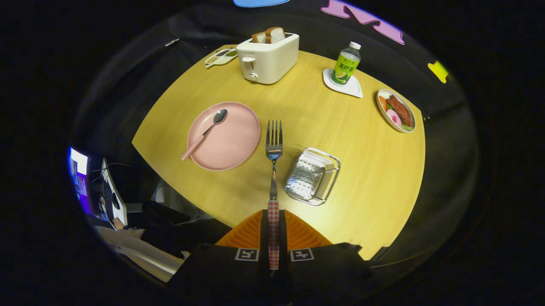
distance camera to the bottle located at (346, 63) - 26.8 centimetres
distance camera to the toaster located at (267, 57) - 26.1 centimetres
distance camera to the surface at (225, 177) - 33.9 centimetres
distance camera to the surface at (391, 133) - 34.4 centimetres
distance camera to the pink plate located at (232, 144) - 35.1 centimetres
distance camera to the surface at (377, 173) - 32.2 centimetres
